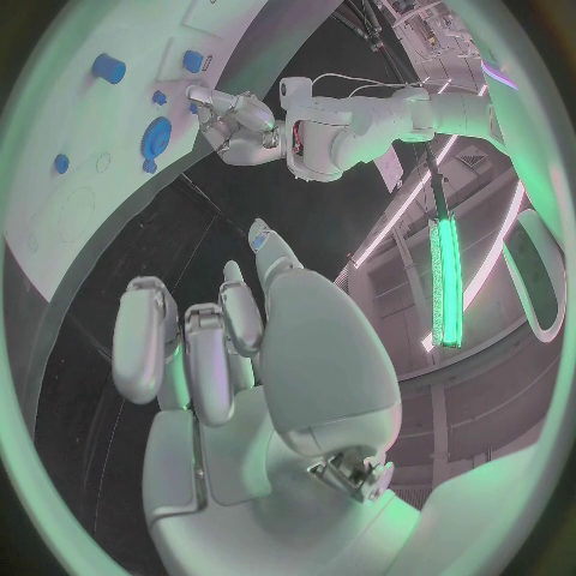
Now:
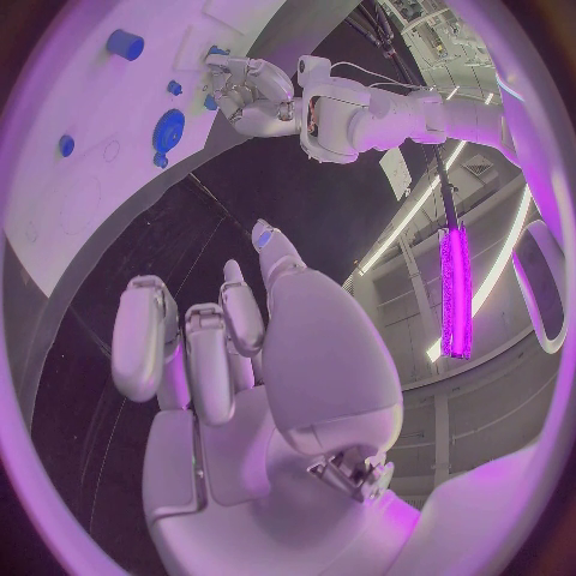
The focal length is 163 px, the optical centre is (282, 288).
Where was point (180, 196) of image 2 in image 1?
[172, 196]
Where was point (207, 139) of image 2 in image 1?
[194, 142]
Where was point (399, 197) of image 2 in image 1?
[390, 189]
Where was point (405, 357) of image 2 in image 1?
[401, 347]
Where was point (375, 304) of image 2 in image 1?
[370, 296]
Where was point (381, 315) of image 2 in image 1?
[376, 306]
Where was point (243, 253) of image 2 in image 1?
[236, 250]
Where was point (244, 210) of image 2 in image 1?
[236, 208]
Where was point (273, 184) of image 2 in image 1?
[264, 180]
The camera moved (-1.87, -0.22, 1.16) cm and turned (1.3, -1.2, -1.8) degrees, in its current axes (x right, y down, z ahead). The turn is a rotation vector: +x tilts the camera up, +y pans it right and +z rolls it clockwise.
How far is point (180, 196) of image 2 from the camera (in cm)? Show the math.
Same point in image 1: (172, 196)
Lens distortion: too large to triangulate
Depth ~ 70.7 cm
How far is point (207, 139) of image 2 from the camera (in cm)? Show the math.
Same point in image 1: (194, 142)
Lens distortion: too large to triangulate
Depth ~ 30.6 cm
